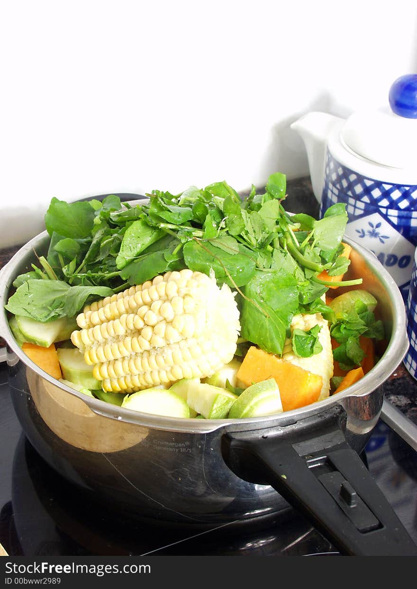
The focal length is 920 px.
Between the surface at (75, 220) and the green vegetable chunk at (157, 403), which is further from where the shot was taken? -> My answer is the surface at (75, 220).
which is deeper the surface at (56, 65) or the pot body at (154, 457) -> The surface at (56, 65) is the more distant one.
what's the real distance the green vegetable chunk at (157, 403) to the orange pumpkin chunk at (284, 376)
[millimetres] A rough figure will do. -> I'd say 83 mm.
dist the pot body at (154, 457) to the teapot spout at (315, 143) (millimetres)? A rough figure will do. -> approx 389 mm
